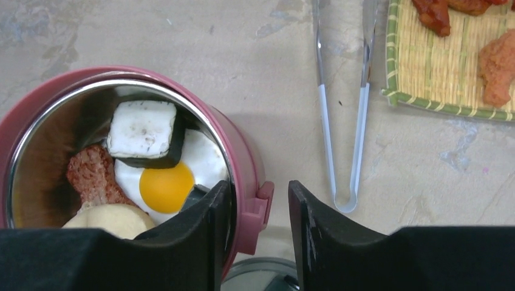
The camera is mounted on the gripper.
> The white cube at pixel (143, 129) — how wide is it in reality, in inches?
1.6 inches
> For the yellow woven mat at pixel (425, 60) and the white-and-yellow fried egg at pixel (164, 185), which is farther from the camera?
the yellow woven mat
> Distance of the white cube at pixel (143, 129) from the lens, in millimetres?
165 millimetres
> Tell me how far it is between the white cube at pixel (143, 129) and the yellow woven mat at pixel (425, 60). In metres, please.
0.276 metres
